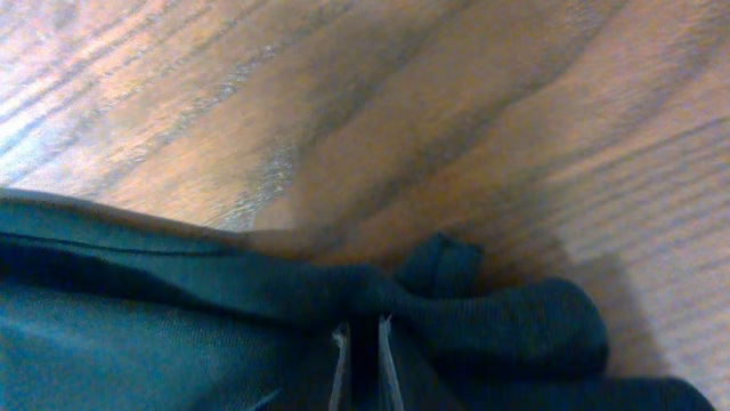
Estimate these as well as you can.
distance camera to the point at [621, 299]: 9.1 centimetres.
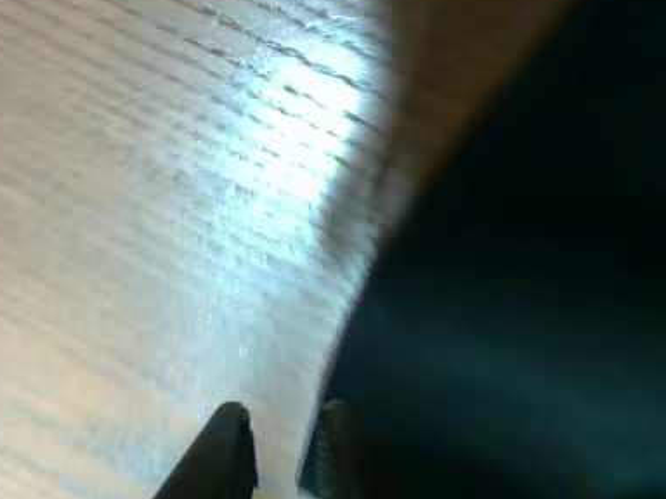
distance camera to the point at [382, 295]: 11.8 centimetres.
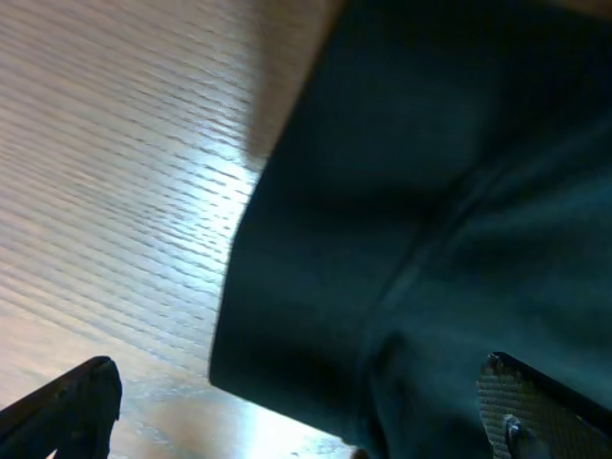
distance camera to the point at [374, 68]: 13.2 centimetres.
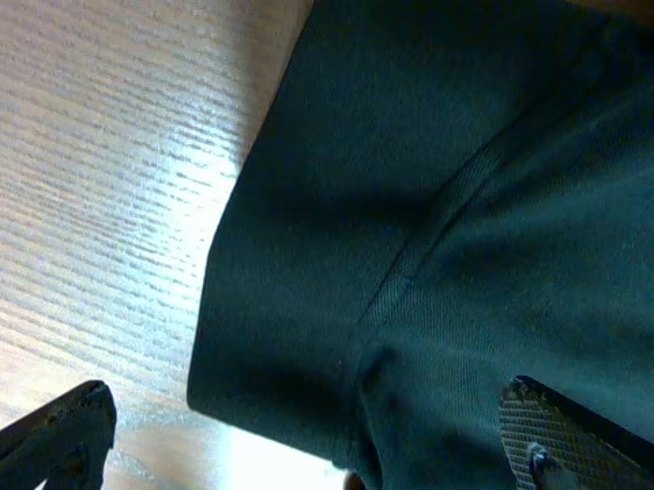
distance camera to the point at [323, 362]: 18.0 centimetres.
